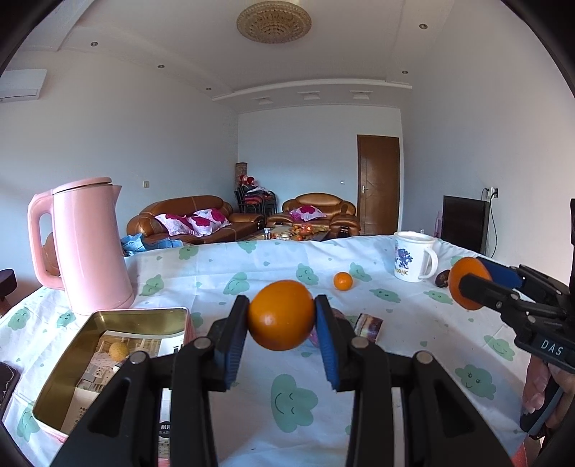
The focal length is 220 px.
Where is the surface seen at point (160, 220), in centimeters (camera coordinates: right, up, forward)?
(-143.4, 30.5, 230.9)

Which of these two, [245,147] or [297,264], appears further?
[245,147]

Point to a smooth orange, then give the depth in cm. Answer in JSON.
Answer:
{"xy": [281, 314], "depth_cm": 10.0}

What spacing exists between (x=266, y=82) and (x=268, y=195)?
2.25 metres

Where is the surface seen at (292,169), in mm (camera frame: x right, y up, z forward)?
(229, 1599, 4383)

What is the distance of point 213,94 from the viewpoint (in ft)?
10.96

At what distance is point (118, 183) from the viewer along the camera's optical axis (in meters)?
2.03

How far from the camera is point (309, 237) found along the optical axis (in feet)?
7.26

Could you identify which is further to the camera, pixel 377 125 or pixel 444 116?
pixel 377 125

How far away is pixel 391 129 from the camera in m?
3.62

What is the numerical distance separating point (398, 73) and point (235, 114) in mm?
3557

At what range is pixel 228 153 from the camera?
4298 millimetres

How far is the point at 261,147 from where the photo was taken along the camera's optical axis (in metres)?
4.47

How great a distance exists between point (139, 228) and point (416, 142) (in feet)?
14.09

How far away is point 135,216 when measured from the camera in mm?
2305

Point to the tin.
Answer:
(68, 363)

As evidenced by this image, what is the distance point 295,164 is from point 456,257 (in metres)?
4.28

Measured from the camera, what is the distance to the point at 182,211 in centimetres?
277.8

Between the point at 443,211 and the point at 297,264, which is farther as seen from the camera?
the point at 443,211
